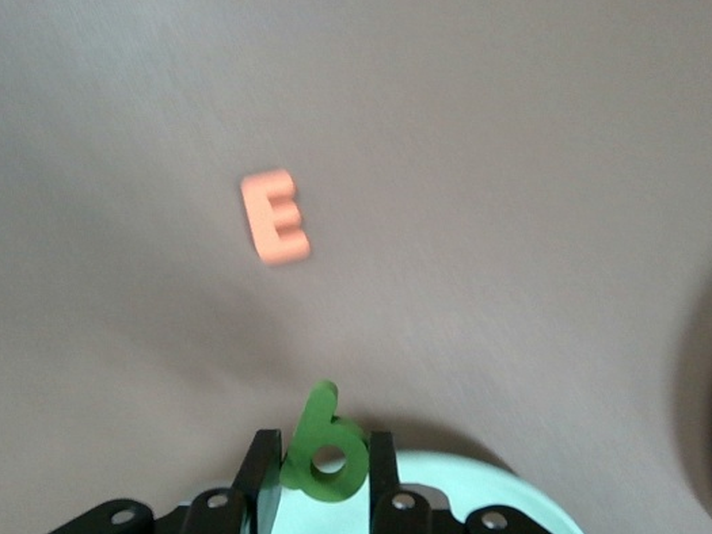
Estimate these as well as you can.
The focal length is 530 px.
### Distance to point <513, 422> exceeds distance to point <143, 12> by how much?
1.2 in

### Distance to point <589, 201> exceeds distance to point <380, 461> by how much?
3.5 in

### What's the spatial distance between point <455, 87> and point <602, 312>?
4.6 in

### How far into the scene is point <455, 87>, counting from the camera?
8.5 in

### Distance of point <475, 31> from camera < 15 in? True or false?
true

### Estimate how far point <513, 422> lies from point <475, 31> in the physical scene.
6.6 in

### From the camera, how far is point <602, 312>?
9.1 in

